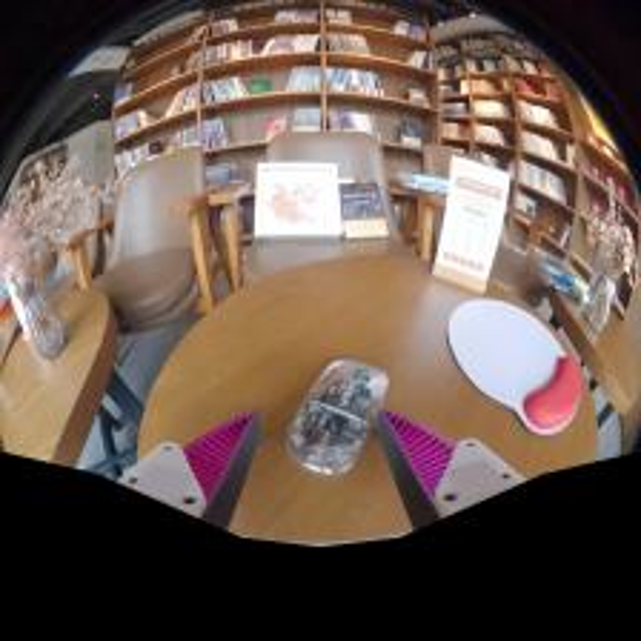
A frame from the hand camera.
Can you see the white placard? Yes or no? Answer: yes
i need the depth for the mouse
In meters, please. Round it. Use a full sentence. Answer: The mouse appears at a camera distance of 0.19 m.
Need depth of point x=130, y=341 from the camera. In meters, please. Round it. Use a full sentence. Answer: The distance from the camera to point x=130, y=341 is 1.00 m.
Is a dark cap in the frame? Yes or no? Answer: no
